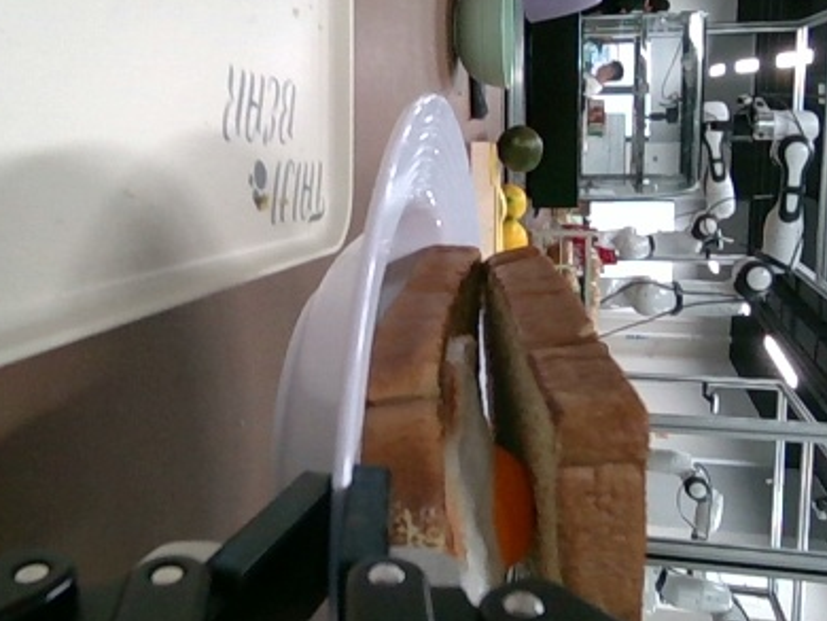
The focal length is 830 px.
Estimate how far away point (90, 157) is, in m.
0.234
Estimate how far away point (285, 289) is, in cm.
39.1
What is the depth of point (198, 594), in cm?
11.1
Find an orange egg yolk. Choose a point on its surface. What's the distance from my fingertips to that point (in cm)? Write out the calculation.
Where the fingertips would meet: pixel (332, 542), depth ≈ 16.4 cm
Orange egg yolk: pixel (516, 518), depth ≈ 19.8 cm
Forward = object depth - fingertip depth = 19.8 - 16.4 = 3.4 cm
Right of the fingertips ≈ 4.2 cm
Down from the fingertips ≈ 0.7 cm
Straight-line distance = √(forward² + right² + down²) = √(3.4² + 4.2² + 0.7²) = 5.4 cm
